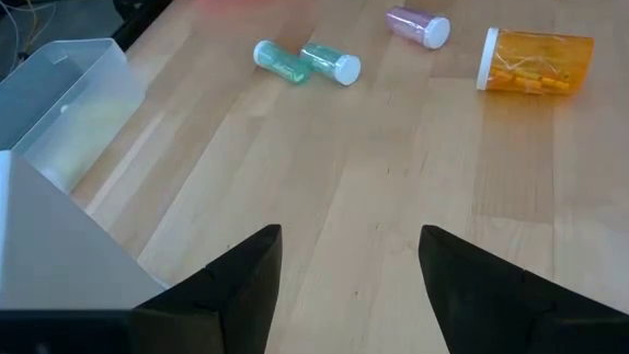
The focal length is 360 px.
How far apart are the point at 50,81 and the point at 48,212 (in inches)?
14.56

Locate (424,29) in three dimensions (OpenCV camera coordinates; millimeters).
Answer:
(103, -139, 334)

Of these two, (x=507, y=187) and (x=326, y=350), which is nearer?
(x=326, y=350)

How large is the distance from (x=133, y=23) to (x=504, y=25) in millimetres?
477

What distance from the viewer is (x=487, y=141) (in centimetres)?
26.5

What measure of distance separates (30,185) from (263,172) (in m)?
0.173

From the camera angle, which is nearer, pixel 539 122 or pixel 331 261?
pixel 331 261

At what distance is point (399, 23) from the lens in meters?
0.361

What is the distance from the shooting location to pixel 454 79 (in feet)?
1.032

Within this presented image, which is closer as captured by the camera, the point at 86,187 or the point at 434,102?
the point at 434,102

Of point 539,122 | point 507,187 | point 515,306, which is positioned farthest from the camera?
point 539,122

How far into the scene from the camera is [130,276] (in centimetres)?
19.5

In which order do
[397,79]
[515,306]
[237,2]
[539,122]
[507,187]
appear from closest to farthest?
[515,306] → [507,187] → [539,122] → [397,79] → [237,2]

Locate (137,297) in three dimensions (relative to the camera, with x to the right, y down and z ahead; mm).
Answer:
(-96, 65, 190)

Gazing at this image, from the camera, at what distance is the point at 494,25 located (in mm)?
344

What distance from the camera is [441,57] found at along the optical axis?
1.103 ft

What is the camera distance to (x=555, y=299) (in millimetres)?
60

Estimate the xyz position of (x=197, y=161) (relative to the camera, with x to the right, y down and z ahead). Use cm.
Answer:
(-10.9, -1.4, 33.4)

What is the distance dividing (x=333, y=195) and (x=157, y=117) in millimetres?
237

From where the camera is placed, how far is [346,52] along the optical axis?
0.378 m

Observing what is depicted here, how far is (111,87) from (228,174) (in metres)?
0.179

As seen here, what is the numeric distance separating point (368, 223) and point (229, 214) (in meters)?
0.113

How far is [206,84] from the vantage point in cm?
40.7
